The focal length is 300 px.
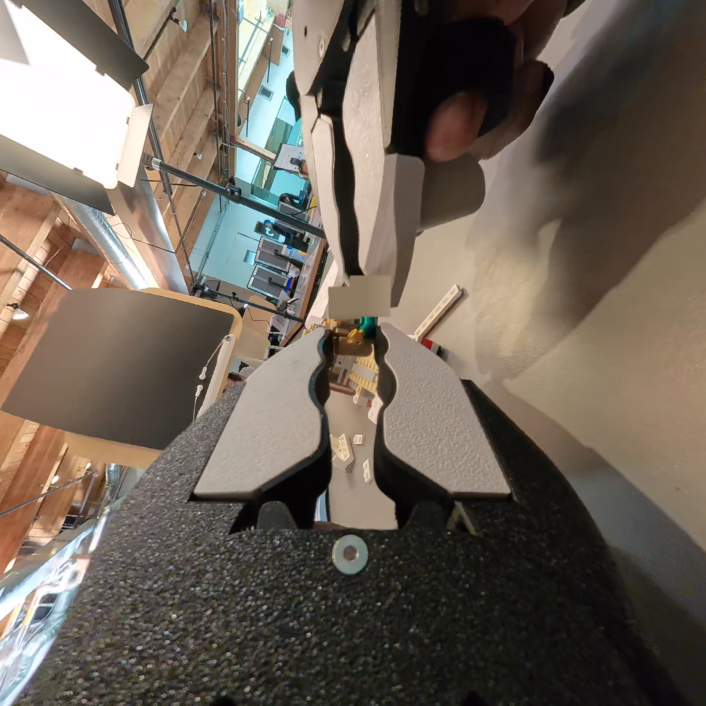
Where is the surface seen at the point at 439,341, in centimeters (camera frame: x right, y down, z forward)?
(5.9, -0.8, 20.2)

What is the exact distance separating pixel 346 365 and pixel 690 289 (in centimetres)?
22.3

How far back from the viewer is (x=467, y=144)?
0.334 feet

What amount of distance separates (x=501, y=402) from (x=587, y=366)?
0.039 meters

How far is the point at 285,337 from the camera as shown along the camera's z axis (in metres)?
2.252

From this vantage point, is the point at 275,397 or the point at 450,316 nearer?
the point at 275,397

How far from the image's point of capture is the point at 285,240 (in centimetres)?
299.3

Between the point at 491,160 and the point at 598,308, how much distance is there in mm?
152

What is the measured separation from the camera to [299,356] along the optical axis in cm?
10.5

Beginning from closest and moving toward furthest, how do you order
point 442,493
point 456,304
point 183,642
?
1. point 183,642
2. point 442,493
3. point 456,304

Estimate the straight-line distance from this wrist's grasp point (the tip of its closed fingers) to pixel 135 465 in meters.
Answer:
0.591

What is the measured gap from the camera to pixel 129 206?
140.97 inches

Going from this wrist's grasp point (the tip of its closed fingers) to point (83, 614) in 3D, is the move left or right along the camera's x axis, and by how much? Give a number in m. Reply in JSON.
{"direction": "left", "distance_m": 0.041}

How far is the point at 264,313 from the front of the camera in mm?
2287

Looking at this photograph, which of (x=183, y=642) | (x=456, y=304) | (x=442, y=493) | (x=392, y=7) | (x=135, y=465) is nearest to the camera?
(x=183, y=642)

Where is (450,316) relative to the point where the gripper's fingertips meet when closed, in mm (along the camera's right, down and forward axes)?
(66, -15, 55)

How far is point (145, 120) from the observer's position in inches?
25.32

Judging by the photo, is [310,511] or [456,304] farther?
[456,304]

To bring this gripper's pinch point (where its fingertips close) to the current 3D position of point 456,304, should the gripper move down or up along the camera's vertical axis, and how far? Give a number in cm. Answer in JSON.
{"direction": "up", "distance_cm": 2.2}

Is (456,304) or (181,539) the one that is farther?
(456,304)

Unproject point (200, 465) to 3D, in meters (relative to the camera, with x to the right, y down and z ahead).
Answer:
(-0.035, 0.026, 0.068)

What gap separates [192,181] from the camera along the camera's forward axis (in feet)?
2.422

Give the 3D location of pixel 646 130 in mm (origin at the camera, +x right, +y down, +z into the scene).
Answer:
(114, -87, 115)

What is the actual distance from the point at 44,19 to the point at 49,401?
66.5 cm

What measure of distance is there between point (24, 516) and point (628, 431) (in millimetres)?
6330

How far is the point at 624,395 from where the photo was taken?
97 millimetres

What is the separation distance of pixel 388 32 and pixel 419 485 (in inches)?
4.98
